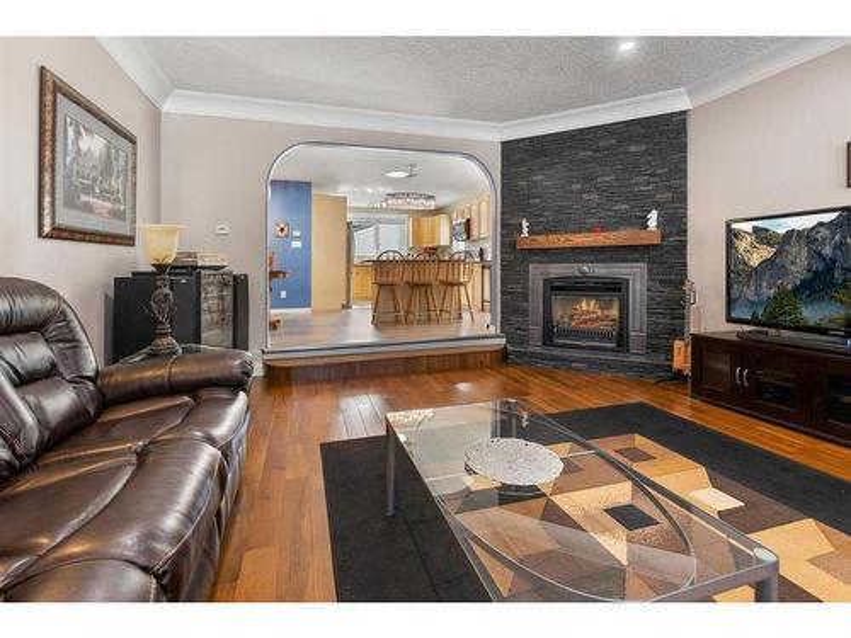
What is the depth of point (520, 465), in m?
1.693
